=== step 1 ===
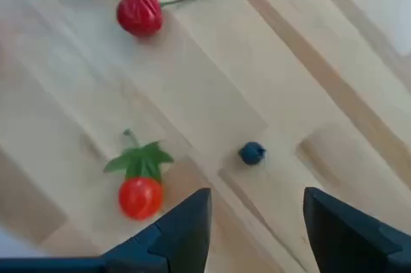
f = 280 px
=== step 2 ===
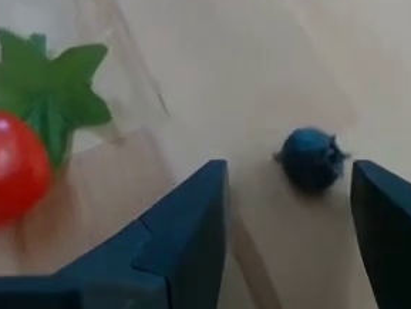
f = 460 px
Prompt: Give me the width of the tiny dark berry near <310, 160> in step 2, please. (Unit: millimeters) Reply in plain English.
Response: 16mm or so.

